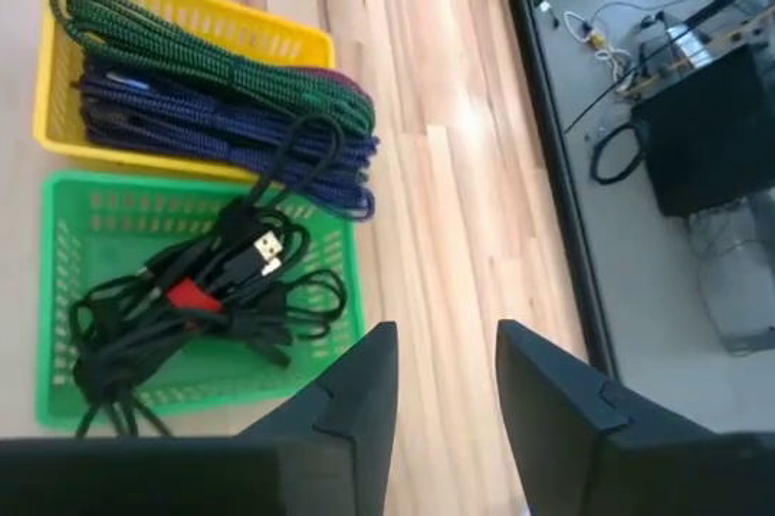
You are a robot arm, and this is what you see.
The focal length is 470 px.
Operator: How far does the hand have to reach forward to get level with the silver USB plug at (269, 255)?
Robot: 14.9 cm.
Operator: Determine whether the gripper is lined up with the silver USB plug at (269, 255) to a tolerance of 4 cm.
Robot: No.
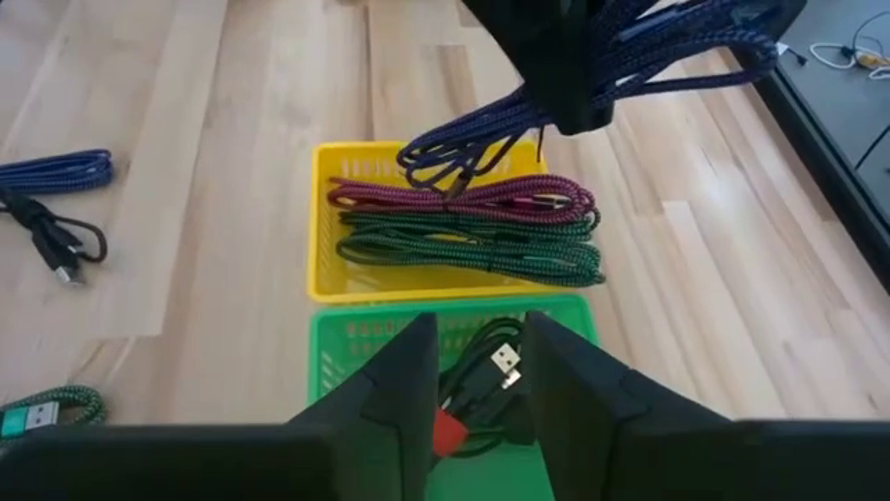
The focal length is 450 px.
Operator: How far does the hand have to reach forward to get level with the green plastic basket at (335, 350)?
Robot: 11.9 cm.
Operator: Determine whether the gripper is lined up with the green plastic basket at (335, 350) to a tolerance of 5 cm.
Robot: No.
